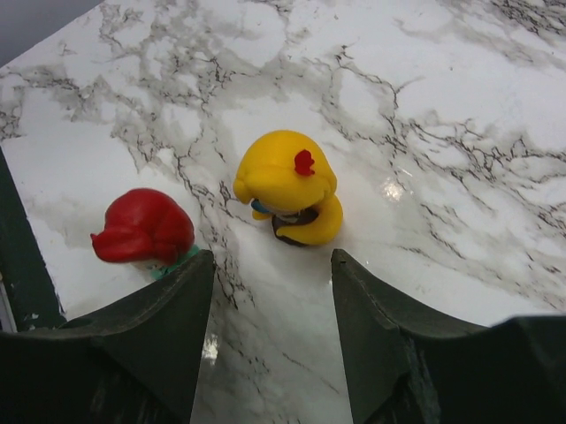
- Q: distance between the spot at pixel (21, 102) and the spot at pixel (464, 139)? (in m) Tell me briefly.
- ~0.326 m
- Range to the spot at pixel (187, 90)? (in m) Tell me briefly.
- I'd estimate 0.236 m.
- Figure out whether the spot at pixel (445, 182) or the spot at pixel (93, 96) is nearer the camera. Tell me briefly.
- Looks like the spot at pixel (445, 182).
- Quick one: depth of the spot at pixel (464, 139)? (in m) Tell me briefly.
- Roughly 0.168 m from the viewpoint.
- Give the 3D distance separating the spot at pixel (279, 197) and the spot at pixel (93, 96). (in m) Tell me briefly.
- approx 0.216 m
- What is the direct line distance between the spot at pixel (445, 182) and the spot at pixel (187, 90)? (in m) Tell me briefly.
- My estimate is 0.175 m.
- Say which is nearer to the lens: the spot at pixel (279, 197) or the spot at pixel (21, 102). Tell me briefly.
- Closer: the spot at pixel (279, 197)
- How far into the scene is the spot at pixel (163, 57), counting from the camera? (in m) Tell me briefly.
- I'd estimate 0.261 m.
